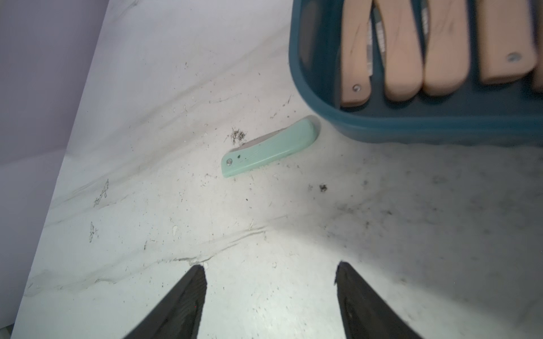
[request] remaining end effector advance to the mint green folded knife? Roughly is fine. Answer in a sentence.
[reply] The approach-axis offset between the TCP and the mint green folded knife is 10 cm.
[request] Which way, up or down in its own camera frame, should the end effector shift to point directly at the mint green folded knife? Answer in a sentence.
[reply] From the wrist cam's viewpoint, getting the tool on the mint green folded knife means going up.
